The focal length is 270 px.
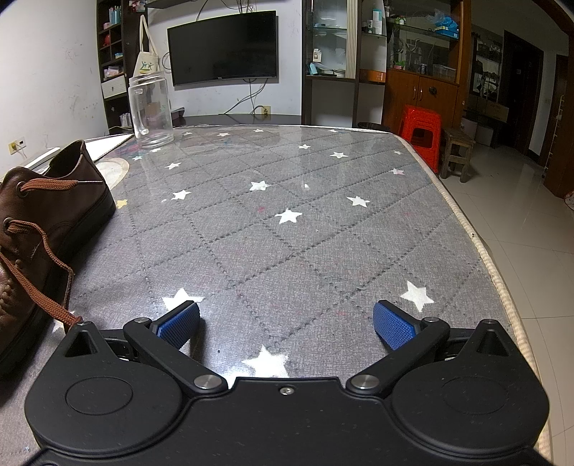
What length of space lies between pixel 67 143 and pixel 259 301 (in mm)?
2524

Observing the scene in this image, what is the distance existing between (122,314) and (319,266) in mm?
137

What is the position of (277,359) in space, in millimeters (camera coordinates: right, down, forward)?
(-6, 62, 127)

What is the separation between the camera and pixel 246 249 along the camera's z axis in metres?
0.20

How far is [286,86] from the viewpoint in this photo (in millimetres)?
1978

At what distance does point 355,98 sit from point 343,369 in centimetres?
192.8

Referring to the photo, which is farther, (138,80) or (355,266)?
(138,80)

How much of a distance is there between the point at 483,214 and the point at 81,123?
10.916 ft

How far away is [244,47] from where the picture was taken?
5.804ft

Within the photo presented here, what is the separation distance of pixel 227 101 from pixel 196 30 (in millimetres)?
762

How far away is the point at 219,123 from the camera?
1.98 m

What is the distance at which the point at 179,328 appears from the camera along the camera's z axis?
104 millimetres

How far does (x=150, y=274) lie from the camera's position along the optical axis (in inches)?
6.82

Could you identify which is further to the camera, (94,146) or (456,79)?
(456,79)

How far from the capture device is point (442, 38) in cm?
156.5

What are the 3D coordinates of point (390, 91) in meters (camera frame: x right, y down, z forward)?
(0.800, -1.150, 1.768)

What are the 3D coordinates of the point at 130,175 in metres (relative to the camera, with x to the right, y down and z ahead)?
(-0.219, -0.088, 0.319)

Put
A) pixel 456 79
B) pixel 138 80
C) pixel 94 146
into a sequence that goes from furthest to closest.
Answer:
pixel 456 79 → pixel 94 146 → pixel 138 80

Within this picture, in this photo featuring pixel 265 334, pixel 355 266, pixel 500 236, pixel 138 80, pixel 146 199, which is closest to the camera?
pixel 265 334

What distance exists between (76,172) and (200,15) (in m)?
2.45

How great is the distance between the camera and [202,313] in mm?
150

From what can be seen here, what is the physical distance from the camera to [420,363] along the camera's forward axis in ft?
0.21
